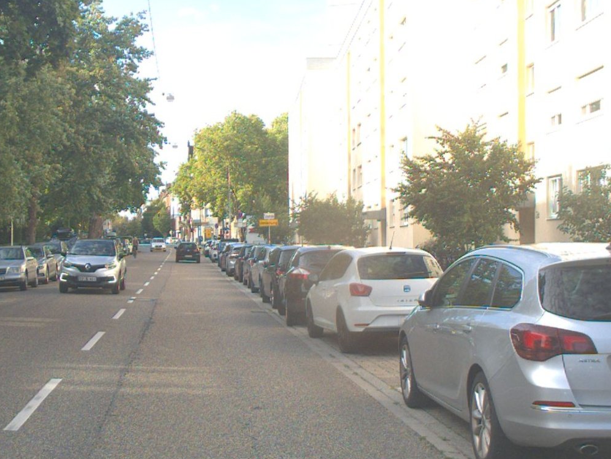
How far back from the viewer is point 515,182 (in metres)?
31.7

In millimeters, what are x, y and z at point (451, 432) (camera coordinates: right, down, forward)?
(1195, 1592, 8247)

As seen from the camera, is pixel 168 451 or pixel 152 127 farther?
pixel 152 127

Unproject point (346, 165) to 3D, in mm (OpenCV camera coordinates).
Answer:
(3090, -4611, 76216)

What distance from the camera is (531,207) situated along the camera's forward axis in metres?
37.8

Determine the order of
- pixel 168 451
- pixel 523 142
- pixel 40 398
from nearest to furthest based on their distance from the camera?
1. pixel 168 451
2. pixel 40 398
3. pixel 523 142

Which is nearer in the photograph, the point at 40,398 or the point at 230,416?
the point at 230,416

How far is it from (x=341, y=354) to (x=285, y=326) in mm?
4651

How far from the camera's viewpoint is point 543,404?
605 centimetres

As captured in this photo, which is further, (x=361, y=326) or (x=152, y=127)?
(x=152, y=127)

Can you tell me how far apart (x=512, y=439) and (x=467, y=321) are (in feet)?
4.29

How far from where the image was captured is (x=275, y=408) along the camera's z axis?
9288 millimetres

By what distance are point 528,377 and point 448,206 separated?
2584 centimetres

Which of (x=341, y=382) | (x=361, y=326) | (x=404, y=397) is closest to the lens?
(x=404, y=397)

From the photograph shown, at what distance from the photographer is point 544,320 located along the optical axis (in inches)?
249

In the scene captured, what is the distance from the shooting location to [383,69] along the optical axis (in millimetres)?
56929

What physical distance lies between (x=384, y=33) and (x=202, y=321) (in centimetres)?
3992

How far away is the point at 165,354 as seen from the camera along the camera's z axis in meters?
13.5

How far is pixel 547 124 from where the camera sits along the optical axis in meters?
34.5

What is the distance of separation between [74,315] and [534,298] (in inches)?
598

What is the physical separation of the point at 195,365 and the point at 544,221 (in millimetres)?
24548

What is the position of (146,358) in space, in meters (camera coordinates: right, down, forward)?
(-2.10, 1.63, 12.97)

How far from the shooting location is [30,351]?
1327cm
